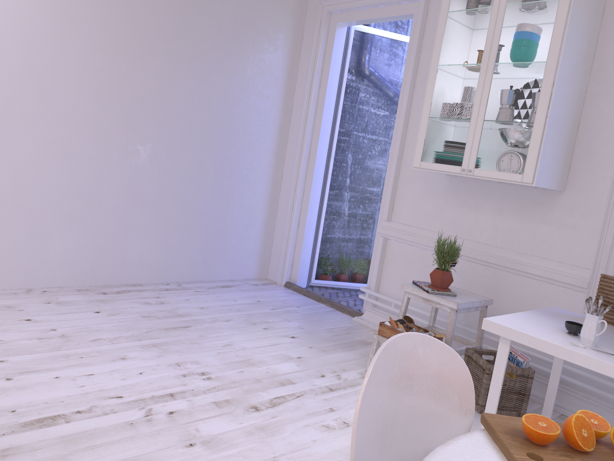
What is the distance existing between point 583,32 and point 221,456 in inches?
109

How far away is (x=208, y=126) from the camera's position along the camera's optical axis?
14.5 feet

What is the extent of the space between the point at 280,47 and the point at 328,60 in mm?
447

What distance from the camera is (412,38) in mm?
4010

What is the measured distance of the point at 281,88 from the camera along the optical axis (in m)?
4.83

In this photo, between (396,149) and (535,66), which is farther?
(396,149)

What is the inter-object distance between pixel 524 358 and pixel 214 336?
183 centimetres

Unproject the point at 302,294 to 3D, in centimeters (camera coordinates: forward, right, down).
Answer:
(475, -4, 57)

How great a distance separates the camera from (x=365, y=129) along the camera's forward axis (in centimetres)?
495

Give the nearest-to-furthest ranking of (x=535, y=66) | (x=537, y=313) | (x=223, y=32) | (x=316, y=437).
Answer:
(x=316, y=437) → (x=537, y=313) → (x=535, y=66) → (x=223, y=32)

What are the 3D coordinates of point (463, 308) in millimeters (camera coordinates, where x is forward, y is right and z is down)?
(3040, 896, 447)

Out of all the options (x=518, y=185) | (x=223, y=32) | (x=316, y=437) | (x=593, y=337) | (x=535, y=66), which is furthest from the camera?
(x=223, y=32)

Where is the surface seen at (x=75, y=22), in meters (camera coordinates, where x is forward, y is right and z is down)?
(3.60, -1.56, -1.41)

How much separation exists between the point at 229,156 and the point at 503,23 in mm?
2461

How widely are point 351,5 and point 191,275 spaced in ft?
8.65

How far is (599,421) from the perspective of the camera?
49.0 inches

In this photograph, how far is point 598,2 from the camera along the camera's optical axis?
115 inches

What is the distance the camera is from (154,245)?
431 cm

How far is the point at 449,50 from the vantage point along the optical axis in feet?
10.7

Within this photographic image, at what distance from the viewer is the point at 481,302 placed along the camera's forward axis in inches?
123

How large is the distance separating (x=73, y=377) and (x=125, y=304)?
1228 mm

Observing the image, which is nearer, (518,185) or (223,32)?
(518,185)
